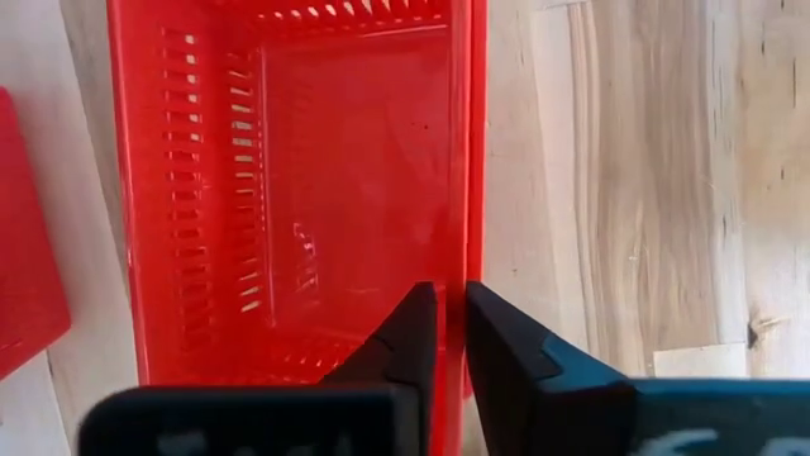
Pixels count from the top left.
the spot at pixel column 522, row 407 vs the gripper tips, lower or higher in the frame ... lower
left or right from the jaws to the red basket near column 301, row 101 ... left
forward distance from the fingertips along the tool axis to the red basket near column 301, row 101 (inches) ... 4
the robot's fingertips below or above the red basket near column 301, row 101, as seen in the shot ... below
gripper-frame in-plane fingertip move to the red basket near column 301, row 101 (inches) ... 2 left / 2 up
